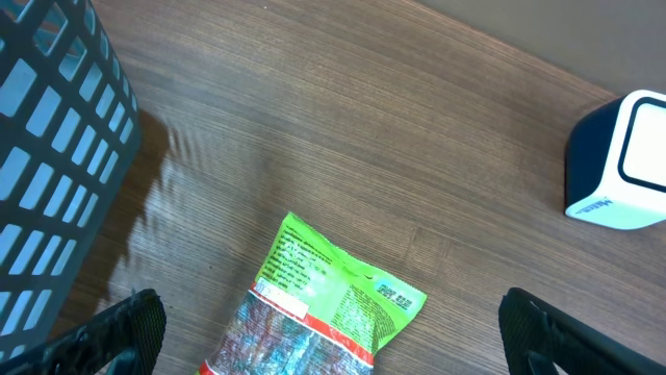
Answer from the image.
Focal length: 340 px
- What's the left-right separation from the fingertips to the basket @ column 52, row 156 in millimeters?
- Left 163 millimeters
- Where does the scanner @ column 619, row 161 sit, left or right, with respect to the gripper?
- Right
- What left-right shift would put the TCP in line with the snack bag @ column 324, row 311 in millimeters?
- Left 7 millimeters
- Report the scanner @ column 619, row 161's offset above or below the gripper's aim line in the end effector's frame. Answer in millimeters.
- Down 47 millimeters
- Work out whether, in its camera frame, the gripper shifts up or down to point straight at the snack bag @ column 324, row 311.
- Down
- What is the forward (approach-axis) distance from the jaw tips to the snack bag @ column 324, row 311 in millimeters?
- ~128 millimeters
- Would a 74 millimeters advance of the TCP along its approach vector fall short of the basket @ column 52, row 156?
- Yes
